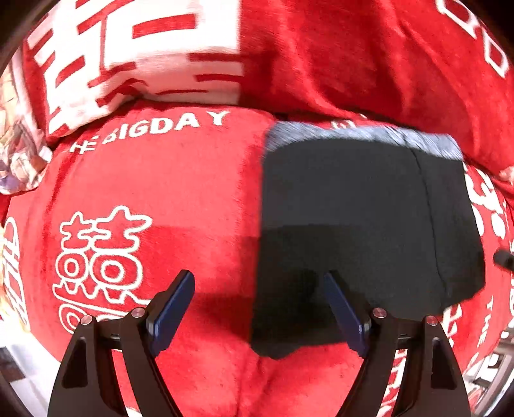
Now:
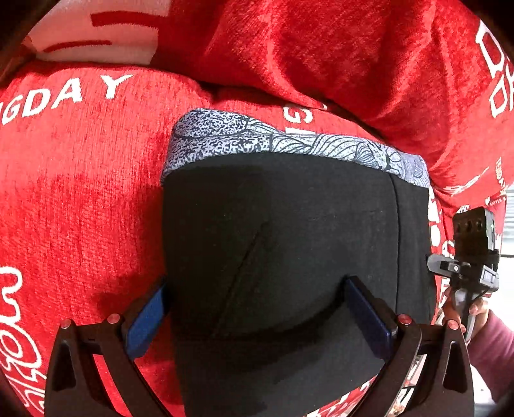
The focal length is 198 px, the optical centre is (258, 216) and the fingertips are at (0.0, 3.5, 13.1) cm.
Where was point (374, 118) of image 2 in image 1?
[402, 115]
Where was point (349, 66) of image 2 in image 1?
[363, 81]
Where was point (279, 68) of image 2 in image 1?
[320, 95]
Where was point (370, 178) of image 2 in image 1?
[393, 156]
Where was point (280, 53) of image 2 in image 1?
[317, 85]
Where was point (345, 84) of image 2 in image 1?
[367, 94]
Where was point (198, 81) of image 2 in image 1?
[271, 113]
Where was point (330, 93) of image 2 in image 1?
[361, 105]
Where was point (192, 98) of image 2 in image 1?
[270, 123]
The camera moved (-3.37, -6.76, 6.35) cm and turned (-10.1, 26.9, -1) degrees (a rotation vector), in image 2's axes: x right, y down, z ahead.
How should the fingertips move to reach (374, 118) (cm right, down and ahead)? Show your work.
Match in image 1: (402, 115)
Lens distortion: too large to triangulate
Depth ≈ 18.2 cm
Right of the camera ≈ 13.7 cm
Down from the camera ≈ -11.6 cm
Offset = (right, down, depth) - fingertips = (13.7, -11.6, 18.2) - (0.0, 3.5, 13.1) = (13.7, -15.1, 5.1) cm
Between the fingers? no
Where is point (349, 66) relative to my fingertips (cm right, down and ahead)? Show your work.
Match in image 1: (363, 81)
Lens distortion: too large to triangulate
Depth ≈ 12.1 cm
Right of the camera ≈ 7.9 cm
Down from the camera ≈ -13.0 cm
Offset = (right, down, depth) - fingertips = (7.9, -13.0, 12.1) - (0.0, 3.5, 13.1) = (7.9, -16.5, -1.0) cm
Between the fingers? no
